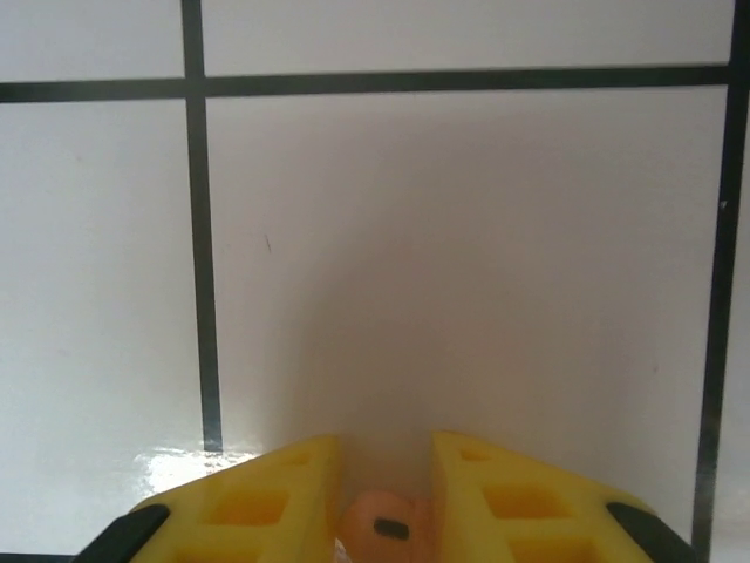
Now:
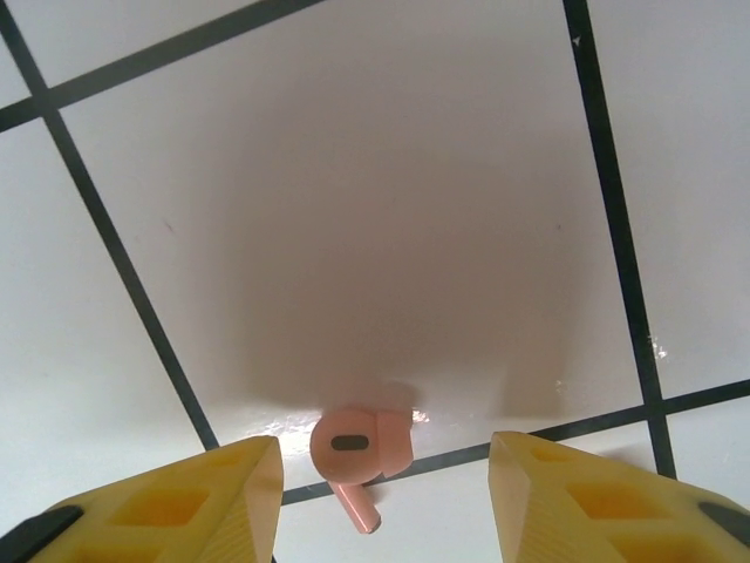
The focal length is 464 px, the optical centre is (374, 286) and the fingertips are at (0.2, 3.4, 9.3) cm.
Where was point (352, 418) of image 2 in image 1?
[393, 502]
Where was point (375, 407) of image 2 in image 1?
[413, 495]
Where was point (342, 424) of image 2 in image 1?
[383, 506]
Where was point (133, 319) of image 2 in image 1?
[188, 324]
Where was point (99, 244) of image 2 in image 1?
[186, 239]
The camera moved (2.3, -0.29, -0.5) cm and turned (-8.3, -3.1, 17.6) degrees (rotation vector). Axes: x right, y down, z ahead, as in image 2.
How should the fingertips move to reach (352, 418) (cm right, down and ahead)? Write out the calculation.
In image 1: (393, 502)
Lens distortion: small
Corrected for the turn = (393, 502) rotated by (8.3, 3.1, -17.6) degrees = (468, 408)
Shift in x = 468 − 352 = 116 px
Pixels from centre = 468 − 374 = 94 px
Depth = (focal length × move right − pixels from centre × move ahead) ÷ shift = (464 × 2.3 − 94 × (-0.5)) ÷ 116 = (1067.2 − (-47)) ÷ 116 = 1114.2 ÷ 116 = 9.6 cm
Right of the camera = (x − centre x) × depth ÷ focal length = (352 − 374) × 9.6 ÷ 464 = -0.5 cm
Down from the camera = (y − centre y) × depth ÷ focal length = (418 − 286) × 9.6 ÷ 464 = 2.7 cm
Offset = (right, down, depth) − fingertips = (-0.5, 2.7, 9.6) − (0.2, 3.4, 9.3) = (-0.7, -0.7, 0.3) cm
Would closing now pinch that exact spot? maybe
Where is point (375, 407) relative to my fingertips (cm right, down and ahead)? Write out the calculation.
In image 1: (413, 495)
Lens distortion: small
Corrected for the turn = (413, 495) rotated by (8.3, 3.1, -17.6) degrees = (485, 397)
Shift in x = 485 − 375 = 110 px
Pixels from centre = 485 − 374 = 111 px
Depth = (focal length × move right − pixels from centre × move ahead) ÷ shift = (464 × 2.3 − 111 × (-0.5)) ÷ 110 = (1067.2 − (-55.5)) ÷ 110 = 1122.7 ÷ 110 = 10.2 cm
Right of the camera = (x − centre x) × depth ÷ focal length = (375 − 374) × 10.2 ÷ 464 = 0.0 cm
Down from the camera = (y − centre y) × depth ÷ focal length = (407 − 286) × 10.2 ÷ 464 = 2.7 cm
Offset = (right, down, depth) − fingertips = (0.0, 2.7, 10.2) − (0.2, 3.4, 9.3) = (-0.2, -0.7, 0.9) cm
Would closing now pinch that exact spot? maybe
